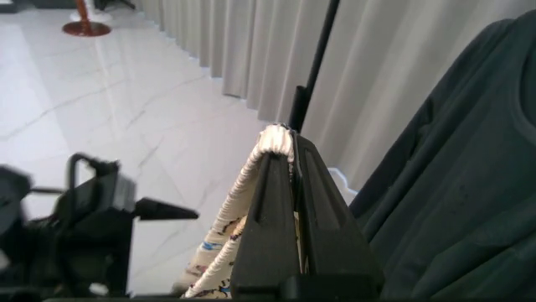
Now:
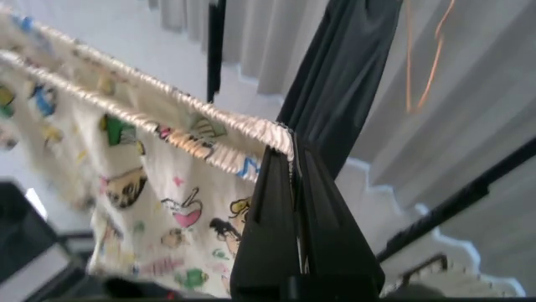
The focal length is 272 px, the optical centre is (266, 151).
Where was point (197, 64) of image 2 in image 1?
[254, 131]
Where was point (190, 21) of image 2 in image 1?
[251, 91]
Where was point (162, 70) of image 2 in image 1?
[221, 135]
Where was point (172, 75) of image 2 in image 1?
[230, 141]
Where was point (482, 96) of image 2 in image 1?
out of view
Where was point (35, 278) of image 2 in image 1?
out of view
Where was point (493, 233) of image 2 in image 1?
out of view
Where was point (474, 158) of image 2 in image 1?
out of view
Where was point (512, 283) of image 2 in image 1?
out of view
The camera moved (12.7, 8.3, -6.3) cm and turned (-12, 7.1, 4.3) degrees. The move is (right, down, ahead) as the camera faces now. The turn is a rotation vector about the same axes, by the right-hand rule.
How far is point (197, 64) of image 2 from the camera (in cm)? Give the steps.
Match in image 1: (254, 131)
Lens distortion: small
Without the rotation = (254, 131) rotated by (12, -7.1, -4.3) degrees = (215, 74)
Disparity in x = 215 − 197 = 18 px
Pixels from centre = 215 − 266 = -51 px
Depth = (focal length × move right − pixels from centre × move ahead) ÷ disparity = (272 × 12.7 − (-51) × (-6.3)) ÷ 18 = (3454.4 − 321.3) ÷ 18 = 3133.1 ÷ 18 = 174.1 cm
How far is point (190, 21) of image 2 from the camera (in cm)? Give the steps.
Match in image 1: (251, 91)
Lens distortion: small
Without the rotation = (251, 91) rotated by (12, -7.1, -4.3) degrees = (207, 29)
Disparity in x = 207 − 190 = 17 px
Pixels from centre = 207 − 266 = -59 px
Depth = (focal length × move right − pixels from centre × move ahead) ÷ disparity = (272 × 12.7 − (-59) × (-6.3)) ÷ 17 = (3454.4 − 371.7) ÷ 17 = 3082.7 ÷ 17 = 181.3 cm
